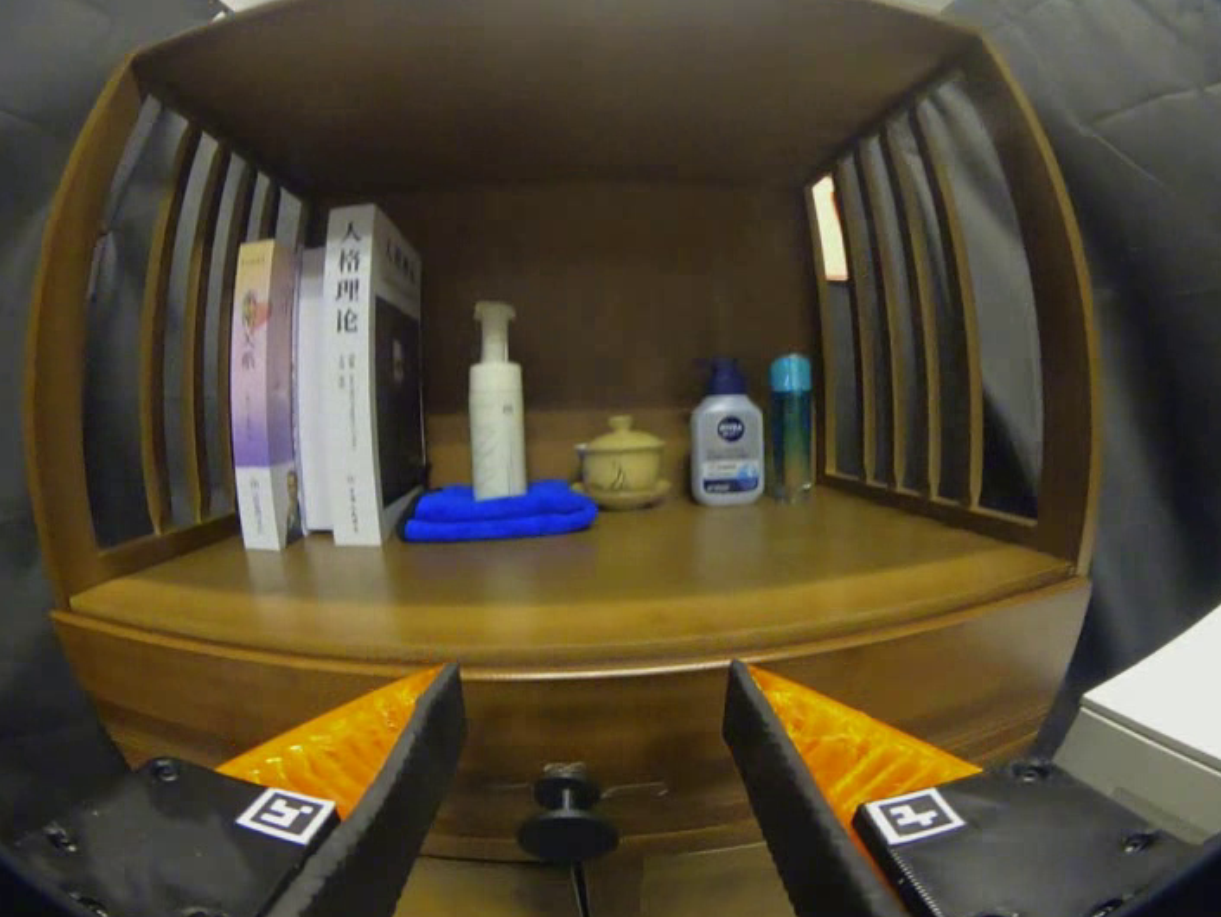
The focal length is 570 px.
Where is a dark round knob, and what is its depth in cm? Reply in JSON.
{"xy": [566, 817], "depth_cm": 15.7}
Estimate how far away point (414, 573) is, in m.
0.30
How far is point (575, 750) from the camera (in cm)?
19.4
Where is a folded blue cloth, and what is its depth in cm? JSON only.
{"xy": [500, 511], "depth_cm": 38.2}
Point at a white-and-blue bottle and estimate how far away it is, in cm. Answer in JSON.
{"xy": [727, 442], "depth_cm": 46.3}
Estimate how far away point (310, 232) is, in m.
0.50
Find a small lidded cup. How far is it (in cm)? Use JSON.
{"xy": [623, 462], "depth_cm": 45.3}
